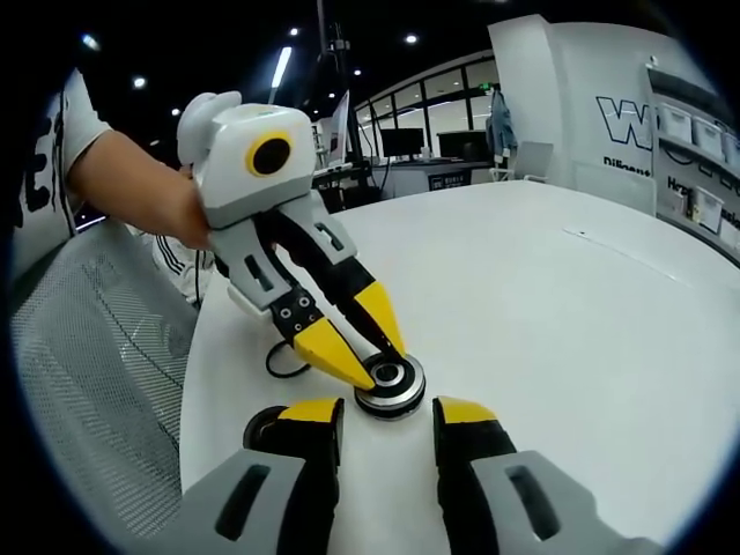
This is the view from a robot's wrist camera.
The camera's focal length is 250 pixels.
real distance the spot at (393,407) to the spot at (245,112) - 7.2 inches.
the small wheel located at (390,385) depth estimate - 5.0 inches.
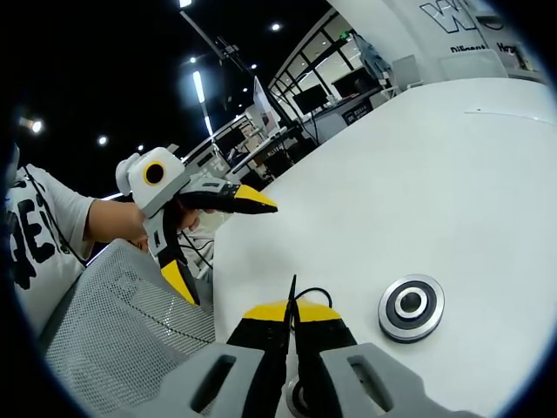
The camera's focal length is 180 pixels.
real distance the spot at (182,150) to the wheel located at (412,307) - 207.9 inches.
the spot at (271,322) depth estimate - 3.0 inches.
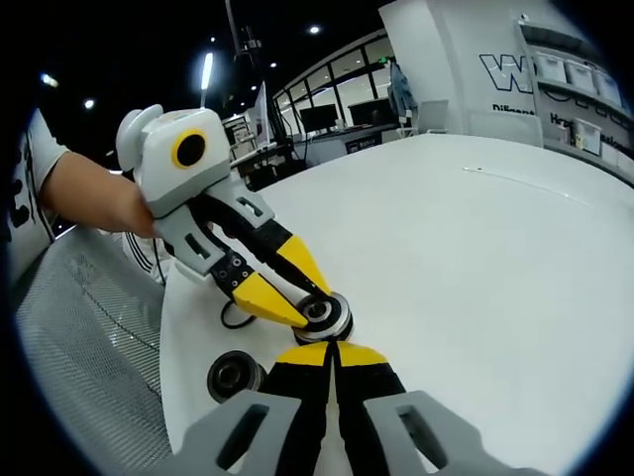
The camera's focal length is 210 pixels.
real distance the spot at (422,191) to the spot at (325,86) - 166.8 inches.
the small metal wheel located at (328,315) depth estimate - 5.2 inches.
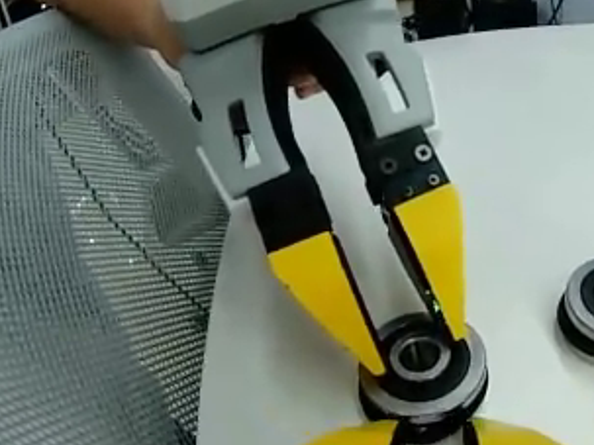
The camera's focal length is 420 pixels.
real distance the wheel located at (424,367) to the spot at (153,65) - 11.1 inches.
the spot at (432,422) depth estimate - 4.3 inches.
